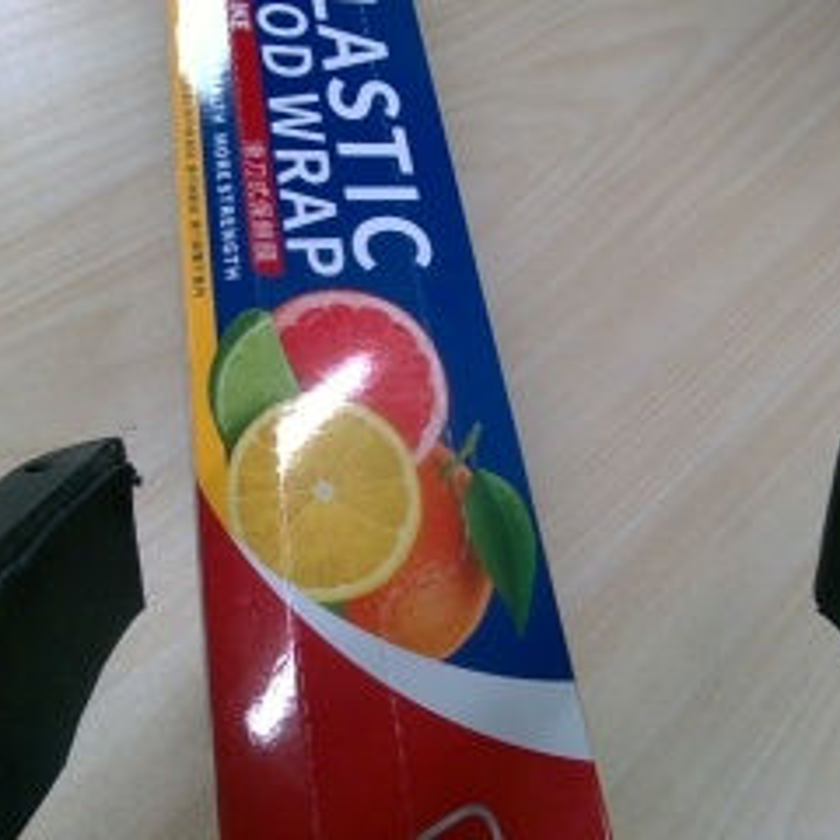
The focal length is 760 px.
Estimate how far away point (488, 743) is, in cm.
10.4
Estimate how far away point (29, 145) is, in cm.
19.1
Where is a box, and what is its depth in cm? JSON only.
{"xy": [400, 729], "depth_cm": 10.3}
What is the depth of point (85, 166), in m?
0.192
